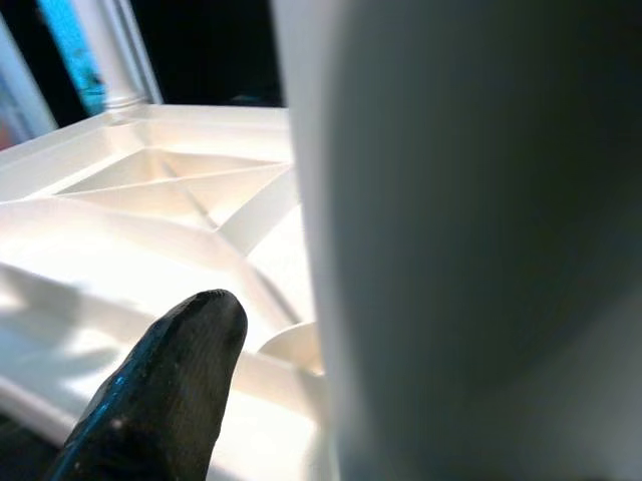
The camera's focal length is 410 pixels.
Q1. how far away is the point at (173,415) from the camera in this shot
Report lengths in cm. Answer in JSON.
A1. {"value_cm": 6.5}

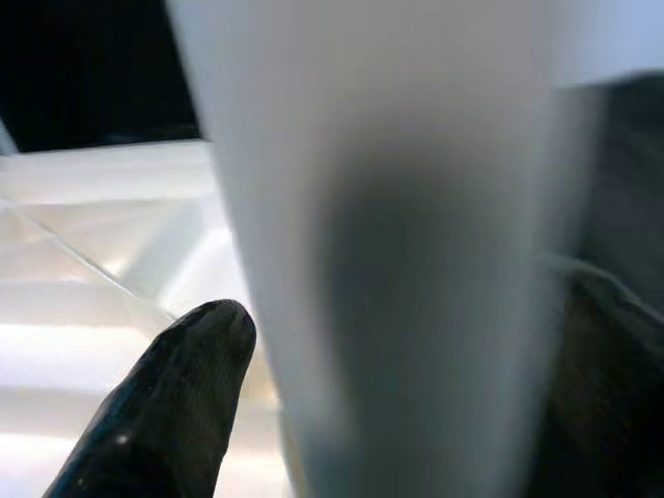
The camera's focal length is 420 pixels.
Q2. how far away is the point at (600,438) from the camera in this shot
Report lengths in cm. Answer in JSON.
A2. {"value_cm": 7.8}

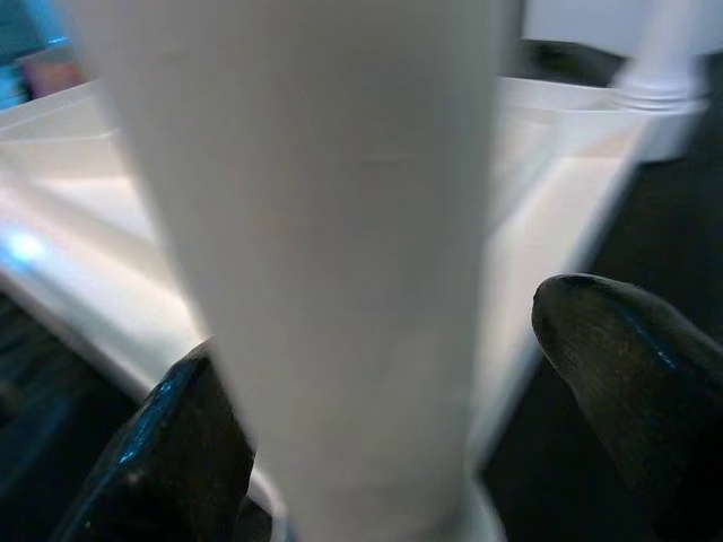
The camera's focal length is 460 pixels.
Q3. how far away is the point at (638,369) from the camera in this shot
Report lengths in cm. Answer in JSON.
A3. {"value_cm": 6.9}

